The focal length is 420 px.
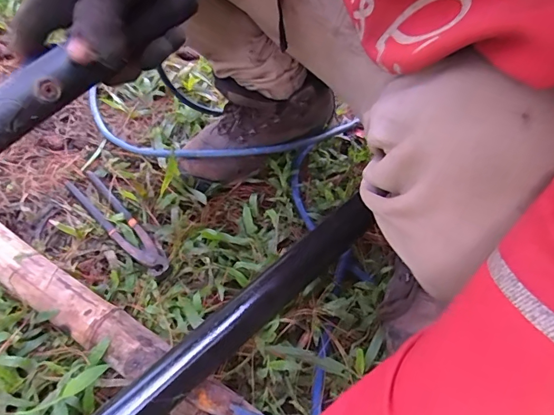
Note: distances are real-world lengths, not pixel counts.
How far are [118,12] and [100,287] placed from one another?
14.42 inches

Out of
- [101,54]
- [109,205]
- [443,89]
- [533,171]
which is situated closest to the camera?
[533,171]

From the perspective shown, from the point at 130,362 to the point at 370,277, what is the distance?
30.4 centimetres

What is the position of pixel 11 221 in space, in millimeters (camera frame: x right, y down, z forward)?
(-375, 20, 598)

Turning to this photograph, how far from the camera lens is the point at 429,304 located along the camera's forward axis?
483mm

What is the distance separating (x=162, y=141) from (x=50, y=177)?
174 millimetres

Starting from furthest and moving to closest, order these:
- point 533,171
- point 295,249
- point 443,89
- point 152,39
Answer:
1. point 295,249
2. point 152,39
3. point 443,89
4. point 533,171

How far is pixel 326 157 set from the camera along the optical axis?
666 mm

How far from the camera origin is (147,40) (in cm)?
33.1

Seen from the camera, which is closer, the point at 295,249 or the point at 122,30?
the point at 122,30

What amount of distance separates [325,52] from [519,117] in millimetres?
311

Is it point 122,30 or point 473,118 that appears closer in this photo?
point 473,118

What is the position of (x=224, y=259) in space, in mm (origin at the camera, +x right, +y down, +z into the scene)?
(-69, 70, 560)

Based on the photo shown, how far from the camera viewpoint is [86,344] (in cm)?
47.4

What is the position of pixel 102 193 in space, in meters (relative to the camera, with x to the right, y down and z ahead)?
(-0.261, -0.022, 0.631)

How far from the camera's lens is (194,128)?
2.328 feet

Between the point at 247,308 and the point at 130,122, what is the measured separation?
42.7cm

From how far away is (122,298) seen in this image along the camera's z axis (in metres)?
0.54

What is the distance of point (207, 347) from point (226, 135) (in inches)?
12.80

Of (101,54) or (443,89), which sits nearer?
(443,89)

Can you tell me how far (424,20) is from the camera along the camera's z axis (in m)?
0.23

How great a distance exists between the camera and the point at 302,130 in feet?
2.15

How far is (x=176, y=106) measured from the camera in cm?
72.4
